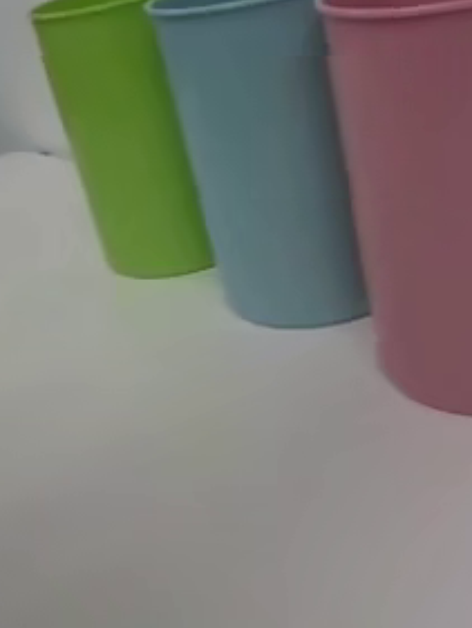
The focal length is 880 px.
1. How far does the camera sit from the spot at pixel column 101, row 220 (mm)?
Around 747 millimetres
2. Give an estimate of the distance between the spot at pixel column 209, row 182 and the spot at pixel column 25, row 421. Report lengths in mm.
Around 202 millimetres
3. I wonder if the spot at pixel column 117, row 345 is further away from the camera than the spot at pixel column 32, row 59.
No
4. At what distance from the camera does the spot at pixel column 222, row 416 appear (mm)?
Around 539 millimetres
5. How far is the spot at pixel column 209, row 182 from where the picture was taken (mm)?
Around 599 millimetres
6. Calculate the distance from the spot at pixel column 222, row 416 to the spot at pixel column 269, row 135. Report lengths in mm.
Around 176 millimetres
